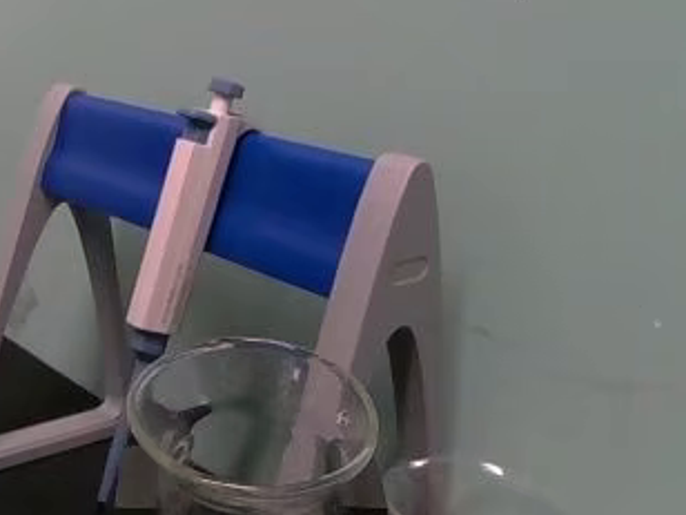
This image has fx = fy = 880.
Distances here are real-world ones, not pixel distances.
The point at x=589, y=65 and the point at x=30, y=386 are twenty-one inches apart.
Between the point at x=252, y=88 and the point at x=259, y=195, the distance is six inches.
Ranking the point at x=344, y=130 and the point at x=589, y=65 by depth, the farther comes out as the point at x=344, y=130.
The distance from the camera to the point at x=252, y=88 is twenty-three inches.
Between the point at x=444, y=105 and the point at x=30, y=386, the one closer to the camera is the point at x=444, y=105.
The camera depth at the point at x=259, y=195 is eighteen inches.
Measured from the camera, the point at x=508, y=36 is eighteen inches away.
